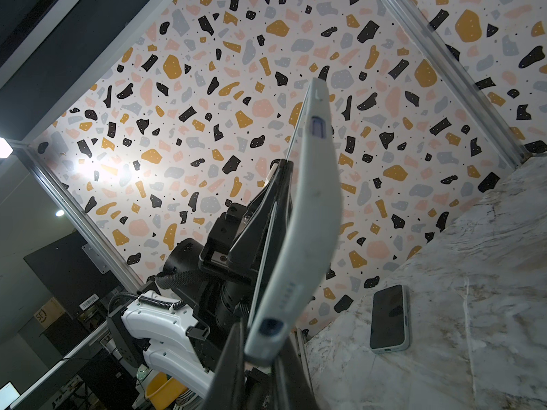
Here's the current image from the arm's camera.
* **the point at <103, 235> distance from lens (m):** 0.67
* **the point at <520, 328> compared to the point at <234, 129>, nearer:** point at <520, 328>
* **the point at <407, 276> depth estimate (m):** 0.56
* **3D dist the point at <407, 276> to the point at <187, 344> (m):** 0.50
* **straight-line distance the point at <422, 346> to the point at <234, 129> (m):** 0.63
* **shallower of the point at <422, 346> and the point at <187, 344>:** point at <187, 344>
